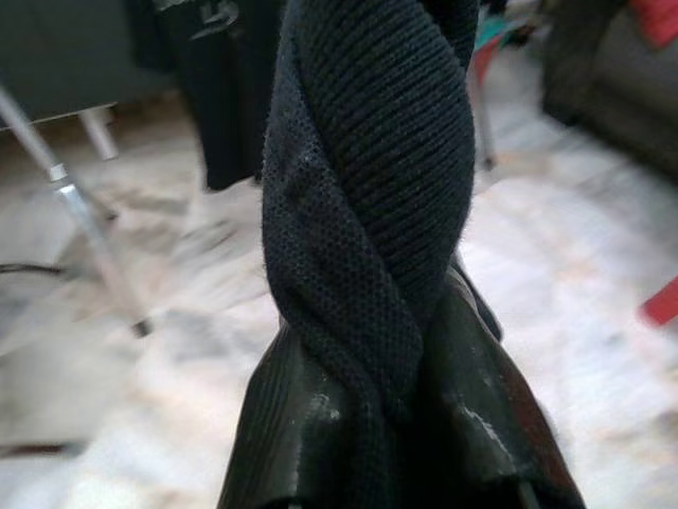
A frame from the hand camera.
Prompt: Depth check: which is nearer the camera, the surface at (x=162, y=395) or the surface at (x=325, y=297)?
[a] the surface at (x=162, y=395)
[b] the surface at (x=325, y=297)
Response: [b] the surface at (x=325, y=297)

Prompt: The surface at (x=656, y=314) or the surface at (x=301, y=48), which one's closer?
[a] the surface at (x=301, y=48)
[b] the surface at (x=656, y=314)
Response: [a] the surface at (x=301, y=48)

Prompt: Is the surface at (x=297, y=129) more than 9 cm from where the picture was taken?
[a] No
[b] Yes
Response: [a] No

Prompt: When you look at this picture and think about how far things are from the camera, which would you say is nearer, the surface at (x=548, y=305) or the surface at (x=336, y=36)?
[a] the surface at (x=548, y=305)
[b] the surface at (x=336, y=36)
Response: [b] the surface at (x=336, y=36)

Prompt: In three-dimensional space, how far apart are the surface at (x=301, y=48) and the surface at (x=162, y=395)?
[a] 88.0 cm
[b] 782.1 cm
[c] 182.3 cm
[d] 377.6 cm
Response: [a] 88.0 cm

